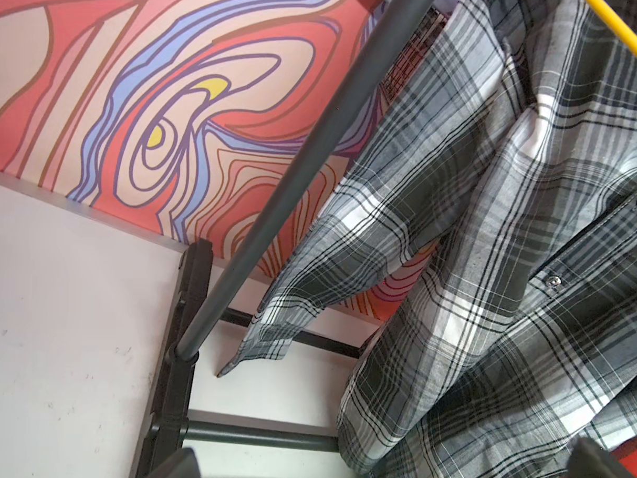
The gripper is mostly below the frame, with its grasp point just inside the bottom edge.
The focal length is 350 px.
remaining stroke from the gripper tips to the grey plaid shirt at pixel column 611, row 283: 21.6 cm.
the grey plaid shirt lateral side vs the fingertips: Right.
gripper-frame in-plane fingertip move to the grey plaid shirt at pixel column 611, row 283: Right by 21.9 cm and down by 6.6 cm.
